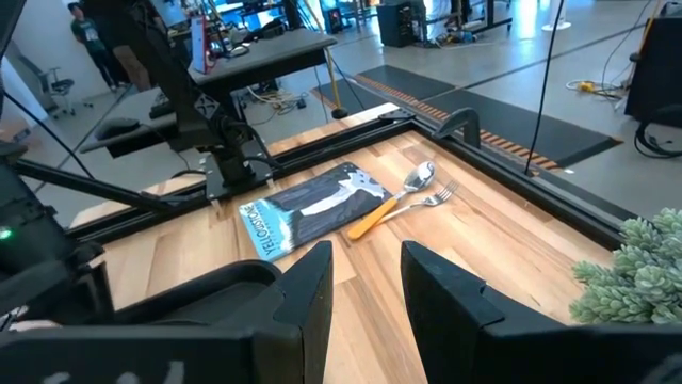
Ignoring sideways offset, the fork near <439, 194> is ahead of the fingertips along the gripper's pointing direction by 37.7 centimetres.
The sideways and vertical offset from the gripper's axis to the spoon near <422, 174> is 11.7 centimetres to the right and 10.1 centimetres down.
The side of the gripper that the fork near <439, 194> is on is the right.
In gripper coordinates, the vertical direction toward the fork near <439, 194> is down.
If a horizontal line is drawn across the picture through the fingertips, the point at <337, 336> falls below it.
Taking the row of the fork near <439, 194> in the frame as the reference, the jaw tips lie below it.
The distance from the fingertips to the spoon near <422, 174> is 43.6 centimetres.
